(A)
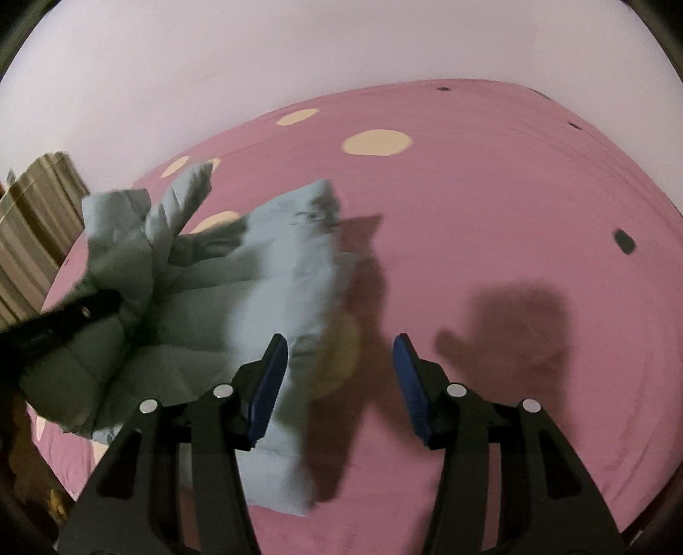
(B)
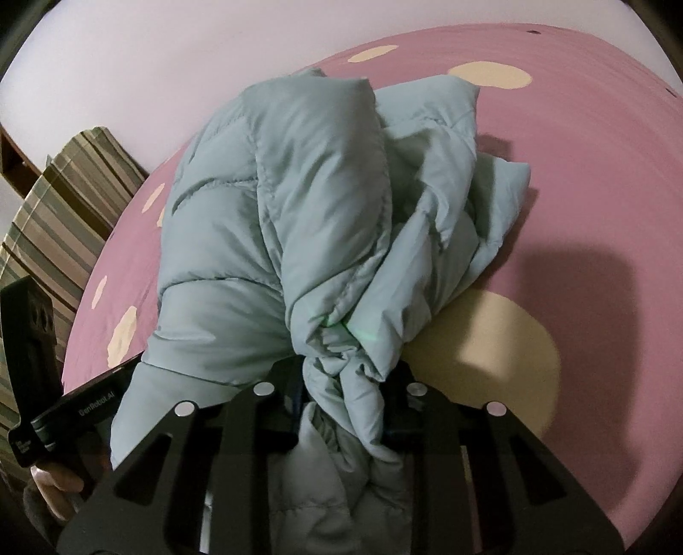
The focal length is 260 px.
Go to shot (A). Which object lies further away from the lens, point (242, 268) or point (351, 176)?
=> Point (351, 176)
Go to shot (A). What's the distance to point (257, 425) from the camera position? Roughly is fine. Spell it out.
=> Seventy millimetres
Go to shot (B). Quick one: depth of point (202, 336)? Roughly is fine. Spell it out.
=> Ninety-nine millimetres
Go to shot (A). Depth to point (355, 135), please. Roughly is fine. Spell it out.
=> Four hundred millimetres
